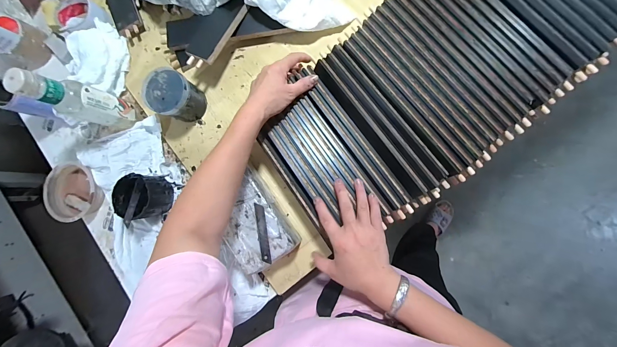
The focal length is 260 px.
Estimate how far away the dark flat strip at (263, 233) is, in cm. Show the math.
Endpoints: (258, 203), (267, 263)
Actual span ≈ 10.0 cm
Span in the image = √((267 - 258)² + (263 - 203)²) = 61 px
Distance from the camera = focal length × actual span / span in the image = 260 × 10.0 / 61 = 42.6 cm
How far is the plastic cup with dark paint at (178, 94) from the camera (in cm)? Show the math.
Endpoints: (144, 83), (206, 107)
Actual span ≈ 12.8 cm
Span in the image = √((206 - 144)² + (107 - 83)²) = 66 px
Distance from the camera = focal length × actual span / span in the image = 260 × 12.8 / 66 = 50.4 cm
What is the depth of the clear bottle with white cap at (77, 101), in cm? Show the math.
Endpoints: (5, 73), (134, 122)
Actual span ≈ 25.6 cm
Span in the image = √((134 - 5)² + (122 - 73)²) = 138 px
Distance from the camera = focal length × actual span / span in the image = 260 × 25.6 / 138 = 48.2 cm
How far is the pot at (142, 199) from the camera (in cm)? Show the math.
Endpoints: (111, 199), (174, 199)
Actual span ≈ 12.3 cm
Span in the image = 174 - 111 = 63 px
Distance from the camera = focal length × actual span / span in the image = 260 × 12.3 / 63 = 50.8 cm
